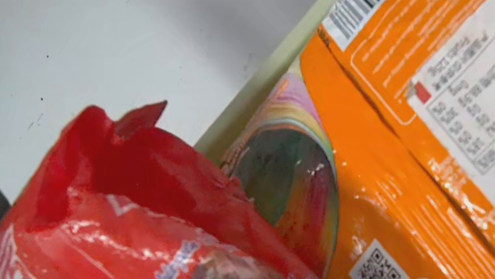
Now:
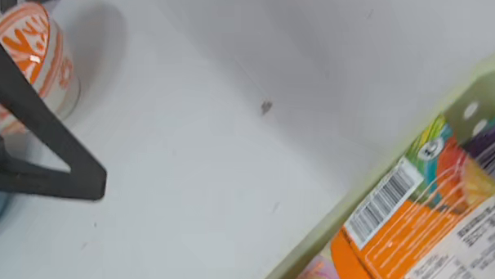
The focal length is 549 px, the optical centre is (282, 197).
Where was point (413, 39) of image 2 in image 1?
out of view
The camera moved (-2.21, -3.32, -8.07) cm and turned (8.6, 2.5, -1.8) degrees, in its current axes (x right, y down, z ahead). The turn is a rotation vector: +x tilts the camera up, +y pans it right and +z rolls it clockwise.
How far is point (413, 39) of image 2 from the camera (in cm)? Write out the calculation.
Match in image 1: out of view, so can't triangulate
Estimated depth ≈ 34.5 cm
